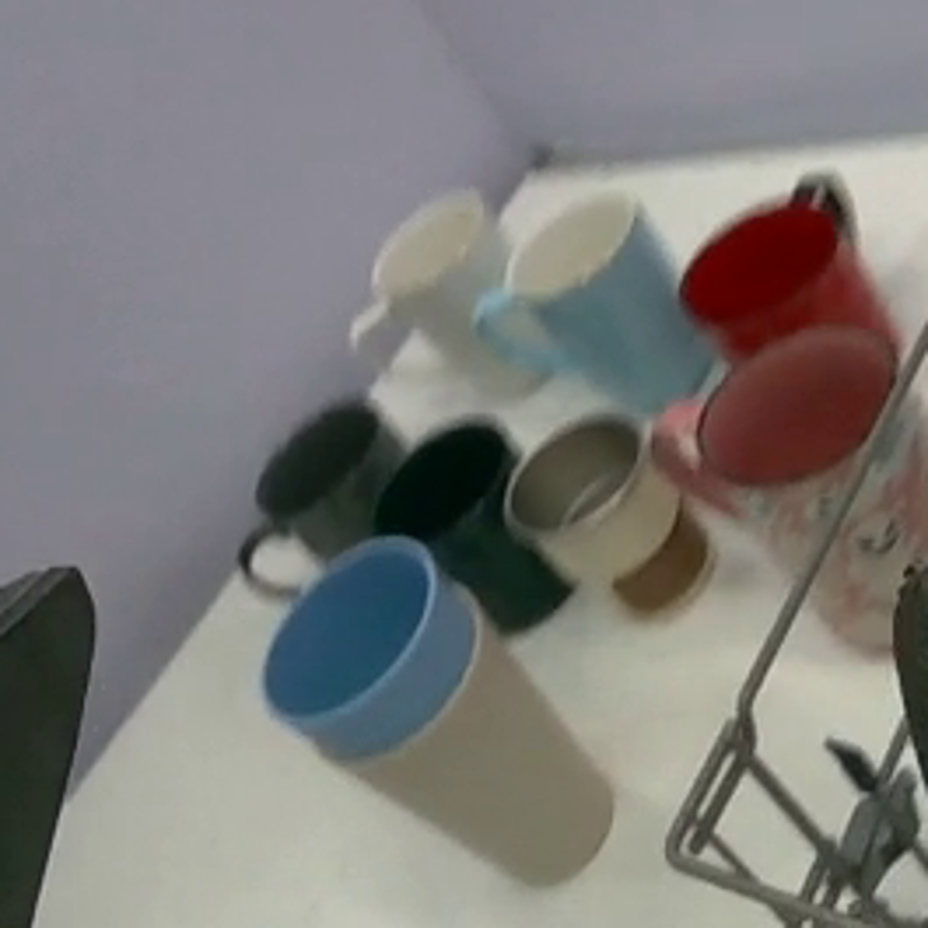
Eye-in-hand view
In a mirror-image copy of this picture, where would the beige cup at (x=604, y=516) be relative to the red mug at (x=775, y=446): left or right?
Right
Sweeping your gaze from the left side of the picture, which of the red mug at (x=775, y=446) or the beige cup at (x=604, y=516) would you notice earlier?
The beige cup
